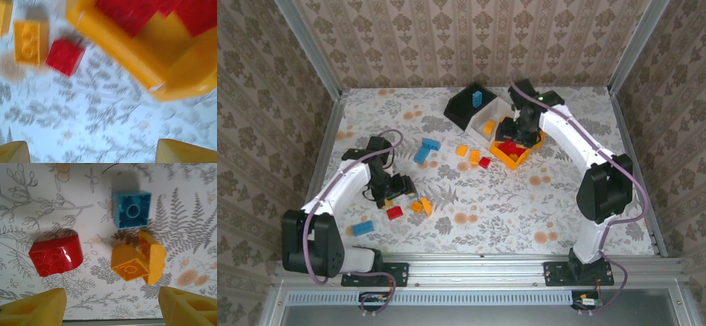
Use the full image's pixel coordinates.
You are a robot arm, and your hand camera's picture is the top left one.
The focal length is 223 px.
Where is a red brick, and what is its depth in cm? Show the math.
Pixel: (65, 56)
Edge pixels: (57, 70), (72, 41)
Size in pixels = √((72 − 57)² + (70 − 41)²) = 33 px
Real size ≈ 3.5 cm
Depth = focal length × real size / size in pixels = 223 × 3.5 / 33 = 23.7 cm
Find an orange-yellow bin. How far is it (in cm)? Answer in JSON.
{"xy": [122, 51], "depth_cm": 19.1}
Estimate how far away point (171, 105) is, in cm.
23.4
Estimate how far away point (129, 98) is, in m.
0.24
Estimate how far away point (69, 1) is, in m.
0.18
